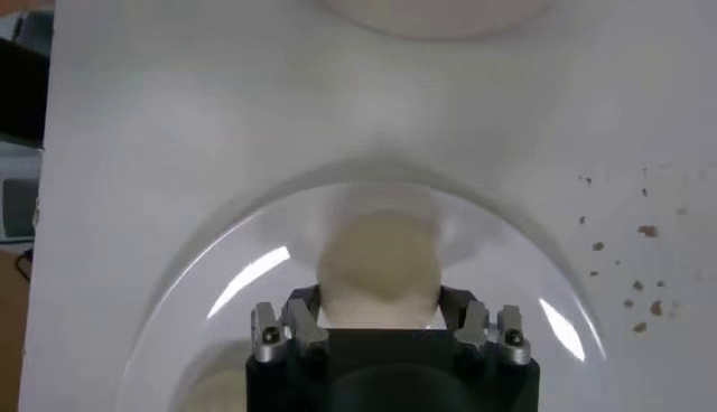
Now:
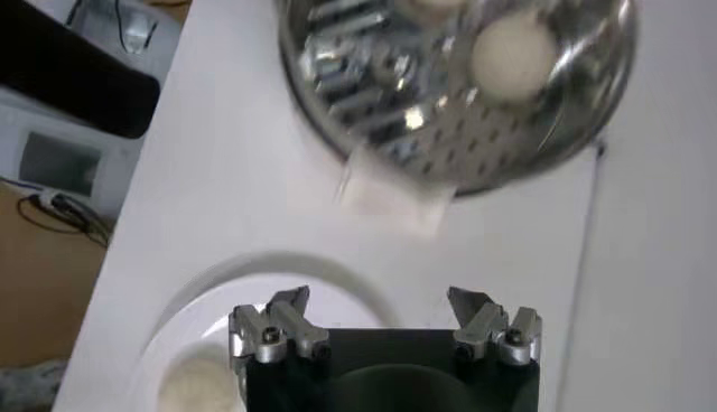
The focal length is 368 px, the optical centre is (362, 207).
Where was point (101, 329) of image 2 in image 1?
[56, 371]
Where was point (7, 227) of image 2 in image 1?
[23, 299]
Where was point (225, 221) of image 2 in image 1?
[205, 148]
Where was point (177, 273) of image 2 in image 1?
[152, 250]
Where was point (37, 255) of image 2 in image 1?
hidden
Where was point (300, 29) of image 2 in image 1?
out of view
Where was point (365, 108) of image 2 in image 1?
out of view
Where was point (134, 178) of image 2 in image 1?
[50, 124]
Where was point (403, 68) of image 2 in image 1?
out of view
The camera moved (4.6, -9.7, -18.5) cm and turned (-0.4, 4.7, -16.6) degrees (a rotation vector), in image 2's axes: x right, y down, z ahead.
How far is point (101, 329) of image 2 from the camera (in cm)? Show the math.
In image 1: (56, 371)
Lens distortion: small
Without the rotation = (56, 371) rotated by (0.4, -4.7, 16.6) degrees = (-36, 275)
Shift in x = -36 − 101 = -137 px
Pixels from centre = -36 − 362 = -398 px
Depth = (focal length × move right − pixels from centre × move ahead) ÷ shift = (368 × 4.6 − (-398) × (-18.5)) ÷ (-137) = (1692.8 − 7363) ÷ (-137) = -5670.2 ÷ (-137) = 41.4 cm
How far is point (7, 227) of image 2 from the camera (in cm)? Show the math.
In image 1: (23, 299)
Lens distortion: small
Without the rotation = (23, 299) rotated by (0.4, -4.7, 16.6) degrees = (-50, 190)
Shift in x = -50 − 7 = -57 px
Pixels from centre = -50 − 362 = -412 px
Depth = (focal length × move right − pixels from centre × move ahead) ÷ shift = (368 × 4.6 − (-412) × (-18.5)) ÷ (-57) = (1692.8 − 7622) ÷ (-57) = -5929.2 ÷ (-57) = 104.0 cm
